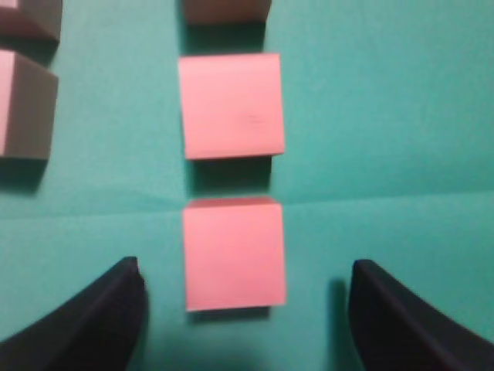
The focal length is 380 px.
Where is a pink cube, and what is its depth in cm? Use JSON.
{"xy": [232, 236], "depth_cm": 11.3}
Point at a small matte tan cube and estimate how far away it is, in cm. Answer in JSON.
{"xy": [199, 11], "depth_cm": 12.9}
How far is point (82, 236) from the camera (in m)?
0.14
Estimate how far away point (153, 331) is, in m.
0.14
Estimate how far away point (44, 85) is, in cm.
12.8
